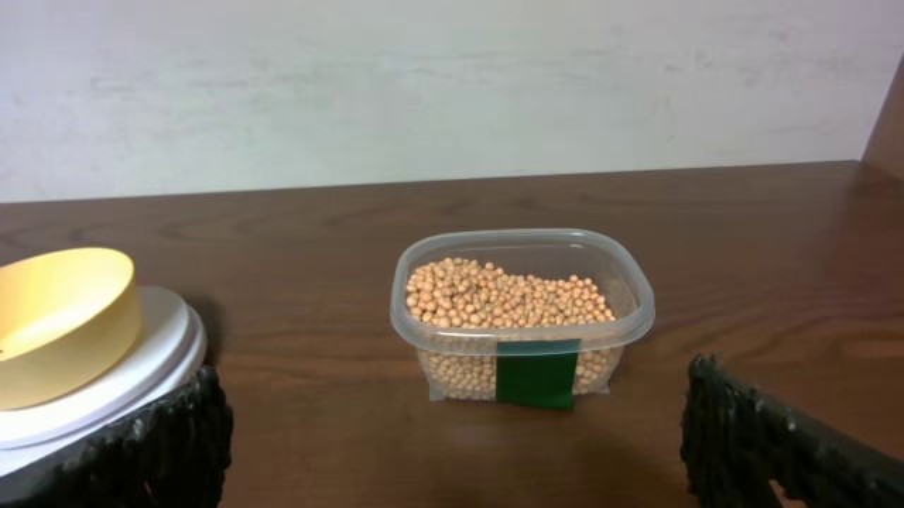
**Question:** Quick one: gripper-relative move to the white scale seen at (45, 425), all three components?
**Answer:** left: 23.2 cm, then down: 12.9 cm, then forward: 12.3 cm

**Question:** Please report the distance between the fingertips and the pale yellow bowl seen at (71, 305).
**Answer:** 35.0 cm

